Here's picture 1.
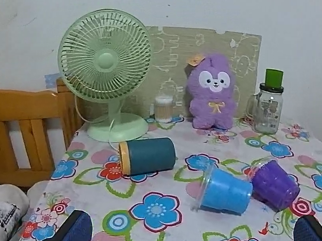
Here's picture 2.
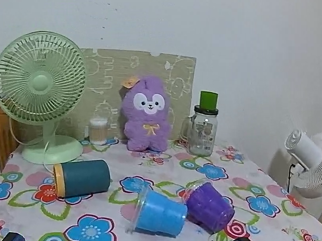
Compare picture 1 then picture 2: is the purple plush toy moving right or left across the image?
Left.

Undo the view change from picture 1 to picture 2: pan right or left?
Left.

